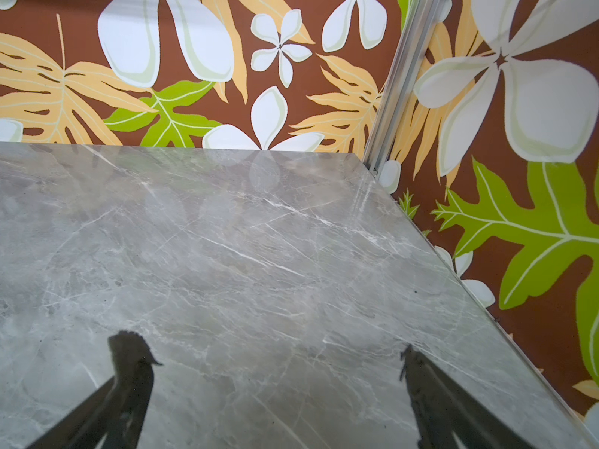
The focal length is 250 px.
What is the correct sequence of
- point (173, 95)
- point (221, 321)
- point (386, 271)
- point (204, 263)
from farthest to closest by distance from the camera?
point (173, 95) → point (386, 271) → point (204, 263) → point (221, 321)

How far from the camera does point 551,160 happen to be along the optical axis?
26.7cm

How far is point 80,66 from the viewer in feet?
1.106

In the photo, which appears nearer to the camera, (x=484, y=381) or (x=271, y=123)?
(x=484, y=381)

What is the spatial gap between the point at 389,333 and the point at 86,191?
388 millimetres

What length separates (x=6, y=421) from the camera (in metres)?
0.140

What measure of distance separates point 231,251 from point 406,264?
199mm

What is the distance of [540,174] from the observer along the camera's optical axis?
0.906 ft

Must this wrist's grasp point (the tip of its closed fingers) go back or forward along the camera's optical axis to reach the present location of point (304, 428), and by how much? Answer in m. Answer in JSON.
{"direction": "forward", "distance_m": 0.075}

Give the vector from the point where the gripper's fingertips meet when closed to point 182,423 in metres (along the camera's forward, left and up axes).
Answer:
(0.063, 0.066, -0.071)

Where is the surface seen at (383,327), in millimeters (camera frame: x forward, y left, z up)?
(237, -74, -87)

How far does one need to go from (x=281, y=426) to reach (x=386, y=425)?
0.073 metres

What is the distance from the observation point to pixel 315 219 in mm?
339

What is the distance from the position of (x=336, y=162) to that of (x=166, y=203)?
0.301m

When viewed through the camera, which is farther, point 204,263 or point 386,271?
point 386,271

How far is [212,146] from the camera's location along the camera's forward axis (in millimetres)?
453

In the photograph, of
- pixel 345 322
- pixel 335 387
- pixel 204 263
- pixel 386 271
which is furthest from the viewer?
pixel 386 271

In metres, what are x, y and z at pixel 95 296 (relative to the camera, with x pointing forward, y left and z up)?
(0.206, 0.180, -0.060)

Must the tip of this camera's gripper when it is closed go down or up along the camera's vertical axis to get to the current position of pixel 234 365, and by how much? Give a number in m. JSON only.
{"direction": "down", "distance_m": 0.050}

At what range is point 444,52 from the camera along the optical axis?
38.7 cm

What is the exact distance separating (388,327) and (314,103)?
0.363 m

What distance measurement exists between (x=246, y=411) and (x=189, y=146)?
406 mm

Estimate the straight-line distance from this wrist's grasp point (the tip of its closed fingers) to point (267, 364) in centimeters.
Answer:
11.3

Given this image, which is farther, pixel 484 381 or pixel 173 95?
pixel 173 95

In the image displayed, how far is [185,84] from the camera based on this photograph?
383mm

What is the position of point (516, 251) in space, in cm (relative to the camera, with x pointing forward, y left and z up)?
(30.0, -23.5, -2.8)

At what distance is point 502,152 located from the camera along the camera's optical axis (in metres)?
0.312
